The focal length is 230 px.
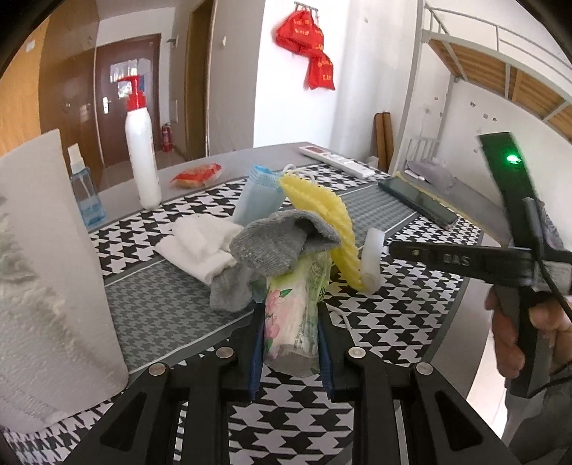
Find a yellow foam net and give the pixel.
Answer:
(338, 219)

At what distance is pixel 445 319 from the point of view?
17.3 cm

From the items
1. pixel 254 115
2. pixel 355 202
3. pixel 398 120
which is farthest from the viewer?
pixel 398 120

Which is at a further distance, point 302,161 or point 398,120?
point 398,120

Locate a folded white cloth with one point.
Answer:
(200, 245)

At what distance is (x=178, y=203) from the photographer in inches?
12.01

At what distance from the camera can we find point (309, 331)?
3.70 inches

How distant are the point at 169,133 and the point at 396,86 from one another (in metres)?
3.136

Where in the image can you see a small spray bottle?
(84,194)

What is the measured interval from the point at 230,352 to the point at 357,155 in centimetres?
227.4

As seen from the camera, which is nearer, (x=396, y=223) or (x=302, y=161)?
(x=396, y=223)

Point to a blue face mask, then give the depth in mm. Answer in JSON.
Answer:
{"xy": [257, 201], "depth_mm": 200}

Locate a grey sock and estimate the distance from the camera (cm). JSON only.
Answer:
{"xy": [277, 249], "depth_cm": 10.8}

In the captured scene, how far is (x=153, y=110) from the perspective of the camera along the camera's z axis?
2.690m

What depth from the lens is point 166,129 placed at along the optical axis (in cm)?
286.1

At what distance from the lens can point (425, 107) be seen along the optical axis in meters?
1.646

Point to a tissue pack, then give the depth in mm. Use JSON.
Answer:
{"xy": [292, 319], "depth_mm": 95}

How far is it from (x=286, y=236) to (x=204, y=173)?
0.937 ft

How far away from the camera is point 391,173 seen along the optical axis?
134.9cm

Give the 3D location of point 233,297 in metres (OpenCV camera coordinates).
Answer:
(-0.039, 0.048, 0.158)

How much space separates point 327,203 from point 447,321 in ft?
0.562

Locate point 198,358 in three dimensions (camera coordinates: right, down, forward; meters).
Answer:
(-0.064, 0.089, 0.135)

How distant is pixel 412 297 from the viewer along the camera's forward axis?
195 millimetres
